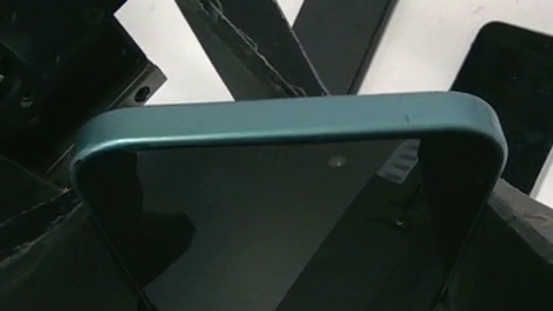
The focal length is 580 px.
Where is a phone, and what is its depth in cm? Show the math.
Location: (285, 209)
Edge pixels: (114, 252), (469, 232)
Span in the image = √((469 - 114)² + (252 - 232)²) = 356 px
Physical span ≈ 6.8 cm
Distance = focal length · physical span / span in the image = 580 · 6.8 / 356 = 11.1 cm
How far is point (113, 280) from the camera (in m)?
0.113
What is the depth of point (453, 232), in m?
0.110
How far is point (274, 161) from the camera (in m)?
0.093
